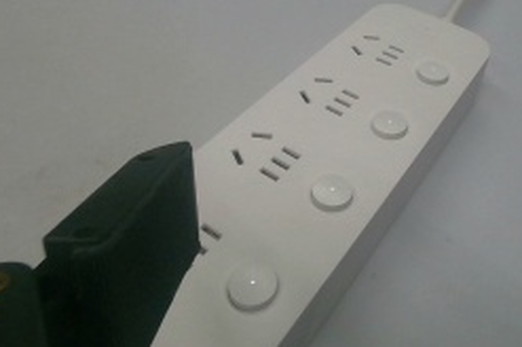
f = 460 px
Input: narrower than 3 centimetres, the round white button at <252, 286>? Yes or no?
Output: Yes.
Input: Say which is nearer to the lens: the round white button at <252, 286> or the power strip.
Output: The round white button.
